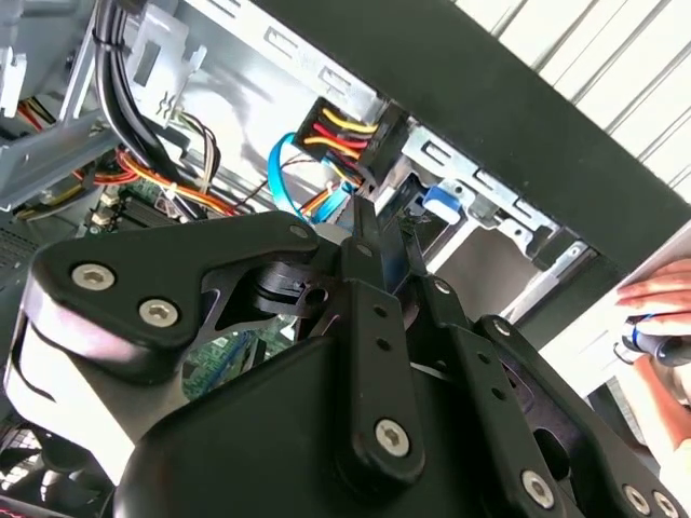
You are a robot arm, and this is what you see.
the surface at column 310, row 391 z distance from camera: 7 cm
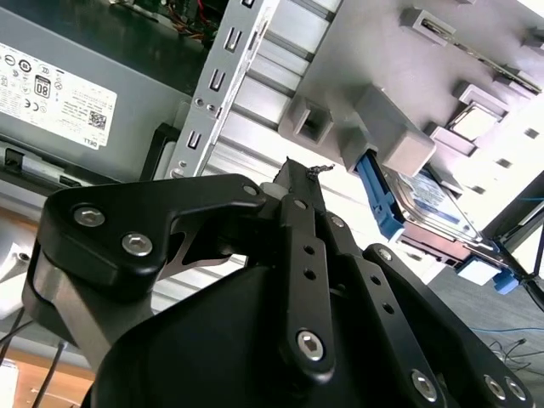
the surface at column 316, row 243 z distance from camera: 10 cm
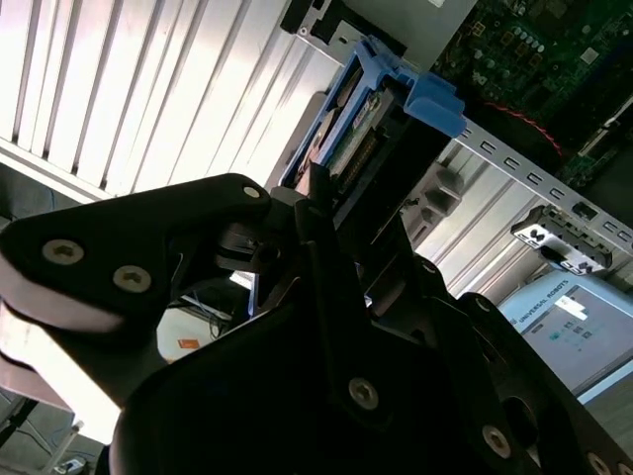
the surface at column 229, row 237 z distance from camera: 11 cm
